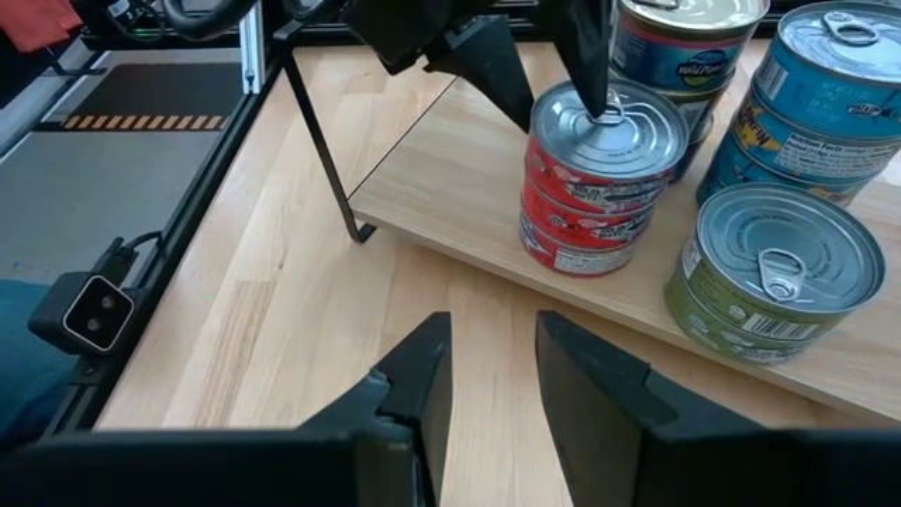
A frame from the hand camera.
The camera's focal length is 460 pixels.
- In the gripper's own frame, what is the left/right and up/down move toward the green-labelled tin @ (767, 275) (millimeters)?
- right 150mm, down 34mm
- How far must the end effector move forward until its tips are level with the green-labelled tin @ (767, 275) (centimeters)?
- 11.3cm
